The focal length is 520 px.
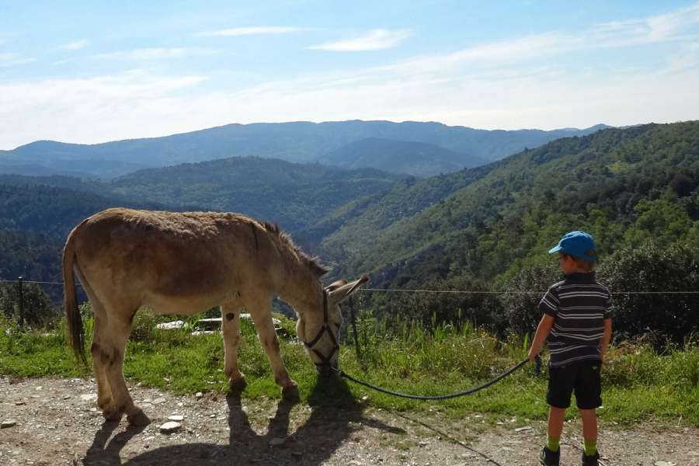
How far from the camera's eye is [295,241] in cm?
762

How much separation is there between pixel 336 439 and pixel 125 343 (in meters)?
2.48

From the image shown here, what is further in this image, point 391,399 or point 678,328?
point 678,328

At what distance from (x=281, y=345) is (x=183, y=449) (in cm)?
336

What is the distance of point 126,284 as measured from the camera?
538cm

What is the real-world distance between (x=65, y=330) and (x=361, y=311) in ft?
16.7

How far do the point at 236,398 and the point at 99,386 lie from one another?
1547mm

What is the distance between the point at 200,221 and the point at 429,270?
72.4 meters

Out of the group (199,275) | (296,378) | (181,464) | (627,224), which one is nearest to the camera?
(181,464)

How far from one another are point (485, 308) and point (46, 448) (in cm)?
3480

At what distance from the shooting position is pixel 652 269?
26250 mm

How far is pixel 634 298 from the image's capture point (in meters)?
23.1

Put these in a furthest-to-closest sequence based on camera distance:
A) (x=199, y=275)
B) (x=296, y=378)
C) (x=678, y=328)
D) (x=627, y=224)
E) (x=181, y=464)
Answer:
(x=627, y=224), (x=678, y=328), (x=296, y=378), (x=199, y=275), (x=181, y=464)

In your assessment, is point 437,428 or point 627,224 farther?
point 627,224

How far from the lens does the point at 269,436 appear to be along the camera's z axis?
540 centimetres

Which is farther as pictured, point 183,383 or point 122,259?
point 183,383

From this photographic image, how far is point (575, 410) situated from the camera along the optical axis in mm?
5535

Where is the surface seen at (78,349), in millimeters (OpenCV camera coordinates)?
(-3068, 1321, 5879)

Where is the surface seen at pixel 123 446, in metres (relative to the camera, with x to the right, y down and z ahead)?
(-2.24, 2.11, 5.16)

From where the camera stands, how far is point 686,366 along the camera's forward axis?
20.7ft

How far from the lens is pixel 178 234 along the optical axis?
5.72 metres

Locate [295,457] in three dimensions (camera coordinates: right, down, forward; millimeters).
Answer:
(-516, 2144, 4977)

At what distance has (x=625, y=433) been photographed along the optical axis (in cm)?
520
